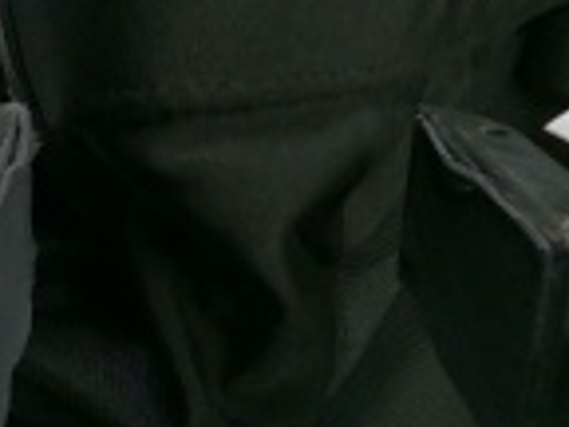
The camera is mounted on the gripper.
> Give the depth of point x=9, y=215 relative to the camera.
Around 8.4 centimeters.
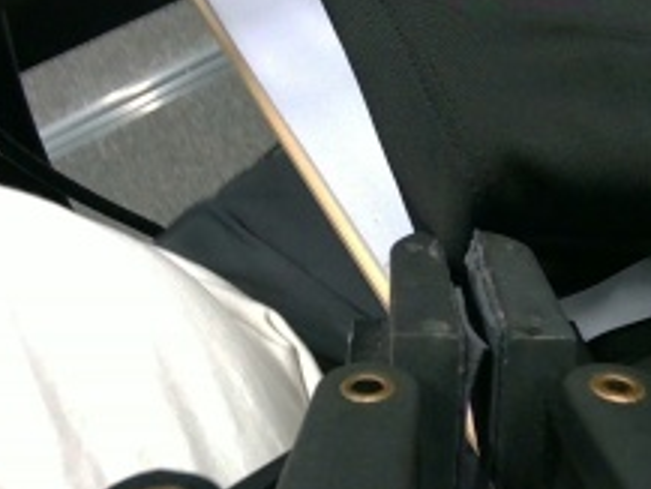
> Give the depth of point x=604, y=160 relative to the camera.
Around 14.4 centimeters.
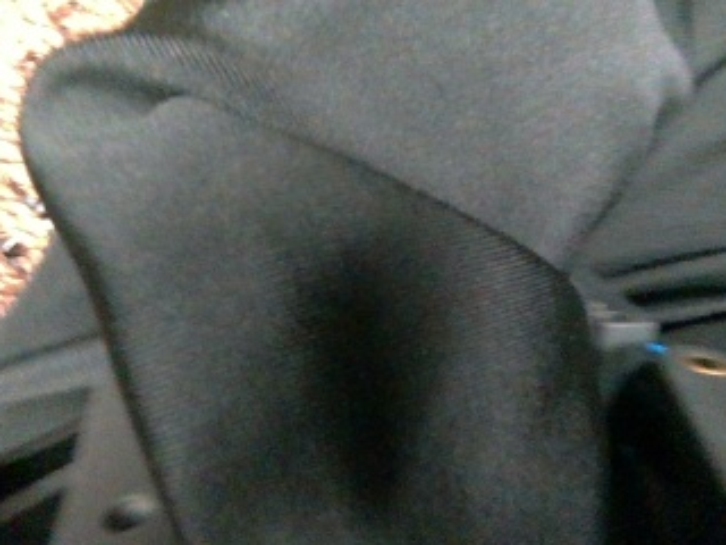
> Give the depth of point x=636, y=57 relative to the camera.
Around 9.6 centimeters.
